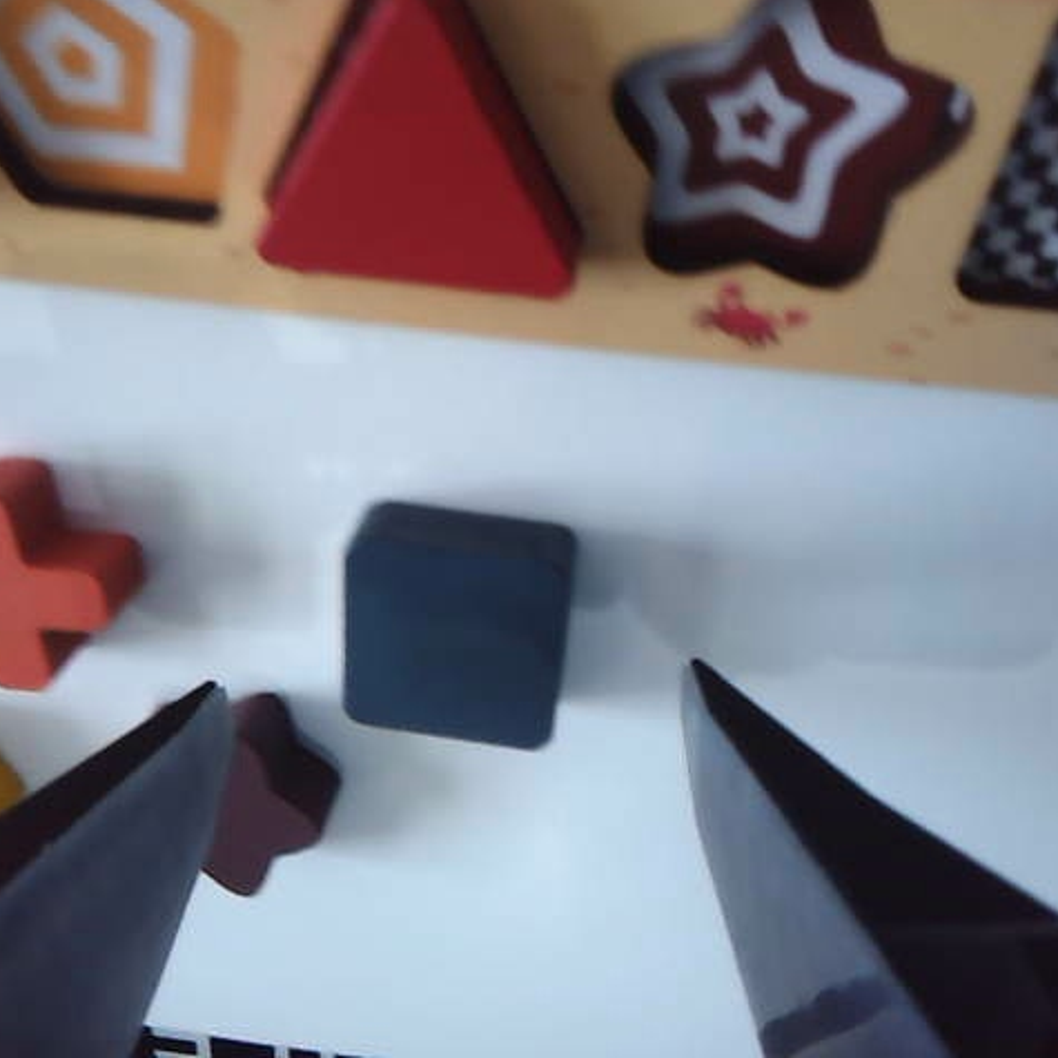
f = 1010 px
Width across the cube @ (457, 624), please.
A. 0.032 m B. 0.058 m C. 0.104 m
A. 0.032 m

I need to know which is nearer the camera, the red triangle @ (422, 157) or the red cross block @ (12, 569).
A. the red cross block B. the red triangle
B. the red triangle

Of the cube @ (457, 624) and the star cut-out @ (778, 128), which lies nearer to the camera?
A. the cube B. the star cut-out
B. the star cut-out

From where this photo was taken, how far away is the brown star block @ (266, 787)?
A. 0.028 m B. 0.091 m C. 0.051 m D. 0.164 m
D. 0.164 m

